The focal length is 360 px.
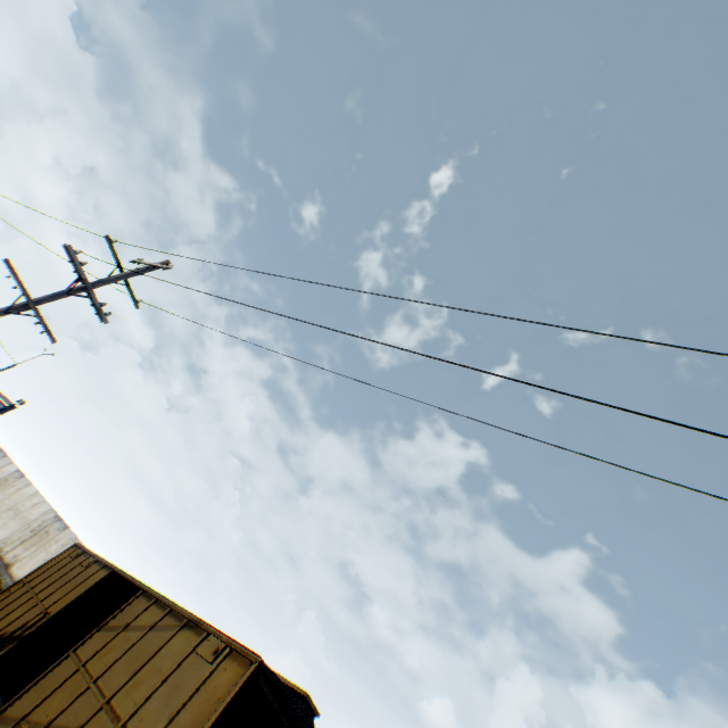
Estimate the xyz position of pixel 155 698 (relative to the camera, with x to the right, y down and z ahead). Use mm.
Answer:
(-3398, 5454, 5926)

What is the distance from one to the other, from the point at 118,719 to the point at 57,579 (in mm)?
8447

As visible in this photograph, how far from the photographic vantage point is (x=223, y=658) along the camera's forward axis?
6.13m

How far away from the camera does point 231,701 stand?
5352 mm

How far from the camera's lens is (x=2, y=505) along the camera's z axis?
22.9 m

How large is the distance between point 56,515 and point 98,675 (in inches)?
807

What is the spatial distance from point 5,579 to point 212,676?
21.4 m

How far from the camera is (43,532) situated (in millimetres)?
20969

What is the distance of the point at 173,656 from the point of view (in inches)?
261

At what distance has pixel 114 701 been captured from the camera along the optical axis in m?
6.21

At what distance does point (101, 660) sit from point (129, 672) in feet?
3.80

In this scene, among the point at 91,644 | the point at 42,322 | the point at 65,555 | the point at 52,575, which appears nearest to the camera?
the point at 91,644

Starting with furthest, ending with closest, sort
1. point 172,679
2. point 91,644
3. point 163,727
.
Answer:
point 91,644
point 172,679
point 163,727

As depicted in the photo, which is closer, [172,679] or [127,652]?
[172,679]

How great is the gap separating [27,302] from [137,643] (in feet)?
28.5

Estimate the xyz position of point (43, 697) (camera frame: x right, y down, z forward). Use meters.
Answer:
(-6.06, 6.32, 6.89)

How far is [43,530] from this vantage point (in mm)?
21109

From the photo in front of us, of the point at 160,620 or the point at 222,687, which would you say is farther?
the point at 160,620

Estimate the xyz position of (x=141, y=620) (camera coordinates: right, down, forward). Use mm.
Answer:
(-4892, 5643, 8008)

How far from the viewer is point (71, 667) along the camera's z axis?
7484mm

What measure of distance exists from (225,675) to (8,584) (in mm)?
21232

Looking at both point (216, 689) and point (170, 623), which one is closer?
point (216, 689)

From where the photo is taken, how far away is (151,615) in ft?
26.3
